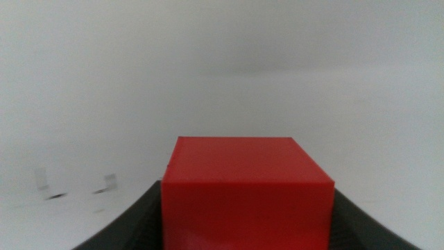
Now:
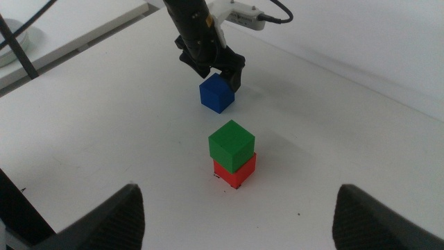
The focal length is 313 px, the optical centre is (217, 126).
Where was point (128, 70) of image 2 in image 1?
out of view
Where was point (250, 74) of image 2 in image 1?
out of view
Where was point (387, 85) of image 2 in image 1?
out of view
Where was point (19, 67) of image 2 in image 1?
out of view
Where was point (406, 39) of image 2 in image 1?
out of view
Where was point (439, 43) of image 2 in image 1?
out of view
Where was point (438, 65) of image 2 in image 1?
out of view
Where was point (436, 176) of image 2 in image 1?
out of view
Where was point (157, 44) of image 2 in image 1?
out of view
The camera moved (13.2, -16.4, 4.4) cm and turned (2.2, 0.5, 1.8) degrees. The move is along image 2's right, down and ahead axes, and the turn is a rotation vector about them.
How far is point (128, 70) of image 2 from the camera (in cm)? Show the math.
Same point in image 1: out of view, so can't triangulate
Depth ≈ 70.7 cm
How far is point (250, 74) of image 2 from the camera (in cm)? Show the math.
Same point in image 1: out of view, so can't triangulate
Depth ≈ 68.5 cm
